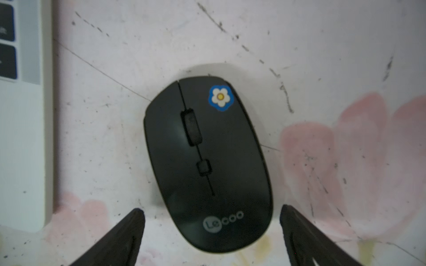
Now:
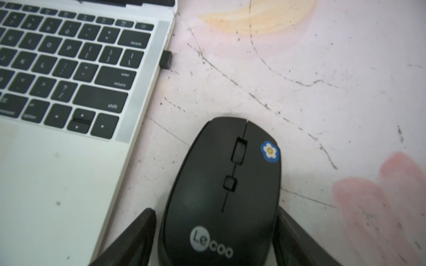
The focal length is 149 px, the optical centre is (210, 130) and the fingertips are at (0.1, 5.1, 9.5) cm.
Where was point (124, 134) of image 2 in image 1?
[31, 72]
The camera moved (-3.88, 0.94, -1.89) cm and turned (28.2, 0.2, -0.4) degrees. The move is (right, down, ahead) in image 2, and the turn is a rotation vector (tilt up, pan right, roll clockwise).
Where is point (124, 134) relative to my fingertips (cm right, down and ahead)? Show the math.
Match in image 1: (31, 72)
Lens distortion: small
Corrected for the turn = (31, 72) rotated by (-28.2, -0.2, 0.4) degrees = (41, 147)
Disparity in x = 41 − 124 = -83 px
Pixels from centre = 41 − 210 = -169 px
Depth = (focal length × move right − pixels from centre × move ahead) ÷ disparity = (149 × (-3.88) − (-169) × (-1.89)) ÷ (-83) = (-578.12 − 319.41) ÷ (-83) = -897.53 ÷ (-83) = 10.8 cm
Right of the camera = (x − centre x) × depth ÷ focal length = (124 − 210) × 10.8 ÷ 149 = -6.2 cm
Down from the camera = (y − centre y) × depth ÷ focal length = (134 − 130) × 10.8 ÷ 149 = 0.3 cm
From the fingertips = (right, down, depth) − fingertips = (-6.2, 0.3, 10.8) − (0.1, 5.1, 9.5) = (-6.3, -4.8, 1.3) cm
Between the fingers? no
